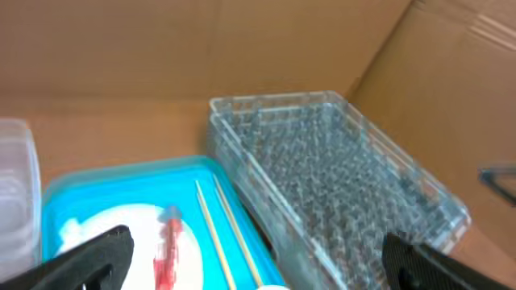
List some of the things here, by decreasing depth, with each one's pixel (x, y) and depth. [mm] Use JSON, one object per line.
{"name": "clear plastic bin", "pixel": [326, 187], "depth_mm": 634}
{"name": "wooden chopstick", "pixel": [228, 212], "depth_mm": 499}
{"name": "blue tray", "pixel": [164, 184], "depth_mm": 493}
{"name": "wooden chopstick", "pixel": [226, 267], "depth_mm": 420}
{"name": "white plate", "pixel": [142, 221], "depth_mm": 416}

